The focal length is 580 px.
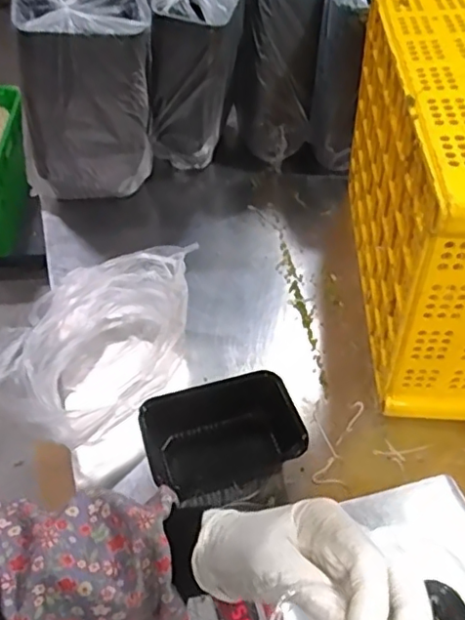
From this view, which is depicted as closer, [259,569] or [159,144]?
[259,569]

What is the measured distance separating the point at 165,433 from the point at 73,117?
0.541 m

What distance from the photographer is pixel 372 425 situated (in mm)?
775

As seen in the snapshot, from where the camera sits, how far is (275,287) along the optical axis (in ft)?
3.131

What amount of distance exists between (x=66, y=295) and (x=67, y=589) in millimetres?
510

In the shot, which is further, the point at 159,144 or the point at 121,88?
the point at 159,144

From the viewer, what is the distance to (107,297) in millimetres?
854

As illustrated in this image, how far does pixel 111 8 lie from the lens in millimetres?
921

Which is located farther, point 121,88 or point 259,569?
point 121,88

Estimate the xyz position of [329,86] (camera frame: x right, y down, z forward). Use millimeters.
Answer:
(178, -409, 1071)

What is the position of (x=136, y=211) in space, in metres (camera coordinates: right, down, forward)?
(-0.181, -0.186, 1.103)

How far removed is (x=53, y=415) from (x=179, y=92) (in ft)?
2.054

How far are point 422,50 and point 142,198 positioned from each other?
574 mm

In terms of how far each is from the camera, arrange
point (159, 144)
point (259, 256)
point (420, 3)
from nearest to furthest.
1. point (420, 3)
2. point (259, 256)
3. point (159, 144)

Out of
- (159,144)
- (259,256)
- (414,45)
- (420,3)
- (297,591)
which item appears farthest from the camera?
(159,144)

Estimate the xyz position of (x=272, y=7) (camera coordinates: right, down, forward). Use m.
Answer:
(0.069, -0.529, 1.024)

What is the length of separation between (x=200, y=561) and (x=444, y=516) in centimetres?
35.7

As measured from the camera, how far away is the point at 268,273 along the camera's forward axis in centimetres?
97.2

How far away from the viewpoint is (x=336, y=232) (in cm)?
104.7

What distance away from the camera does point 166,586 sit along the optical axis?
1.119ft

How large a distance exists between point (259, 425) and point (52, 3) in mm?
681

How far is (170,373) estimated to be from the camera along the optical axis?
799 mm

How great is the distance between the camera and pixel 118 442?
759 mm
